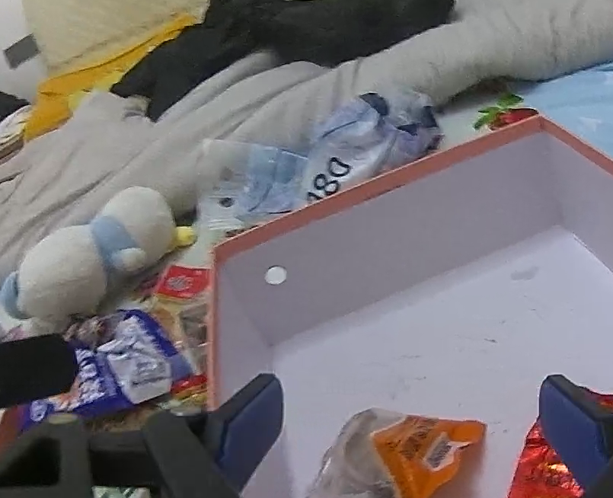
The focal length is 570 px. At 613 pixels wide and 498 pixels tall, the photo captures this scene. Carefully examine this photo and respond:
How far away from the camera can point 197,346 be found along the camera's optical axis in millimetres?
512

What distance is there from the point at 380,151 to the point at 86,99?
0.907 meters

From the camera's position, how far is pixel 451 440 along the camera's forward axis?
34.7 cm

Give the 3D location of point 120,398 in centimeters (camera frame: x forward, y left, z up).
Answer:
(50.9, 18.2, -14.0)

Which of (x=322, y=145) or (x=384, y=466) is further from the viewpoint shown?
(x=322, y=145)

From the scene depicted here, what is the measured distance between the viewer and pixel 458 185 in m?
0.473

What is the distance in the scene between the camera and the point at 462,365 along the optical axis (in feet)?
1.375

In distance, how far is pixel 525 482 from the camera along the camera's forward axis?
30.5 cm

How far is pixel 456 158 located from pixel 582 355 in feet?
0.642

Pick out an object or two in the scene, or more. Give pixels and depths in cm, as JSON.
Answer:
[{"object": "orange snack packet", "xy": [403, 458], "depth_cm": 32.1}, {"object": "red foil packet", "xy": [544, 469], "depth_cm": 30.7}]

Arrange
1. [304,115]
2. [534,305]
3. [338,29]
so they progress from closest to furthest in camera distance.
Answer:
[534,305] → [304,115] → [338,29]

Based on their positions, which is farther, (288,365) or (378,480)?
(288,365)

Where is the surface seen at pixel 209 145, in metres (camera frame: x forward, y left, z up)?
(0.757, 0.136, 0.139)

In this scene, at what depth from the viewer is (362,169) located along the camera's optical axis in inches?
25.44

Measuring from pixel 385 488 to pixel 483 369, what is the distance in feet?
0.433

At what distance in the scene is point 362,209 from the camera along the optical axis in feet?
1.556

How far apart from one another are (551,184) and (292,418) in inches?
12.14

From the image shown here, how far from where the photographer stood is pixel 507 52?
0.737 m
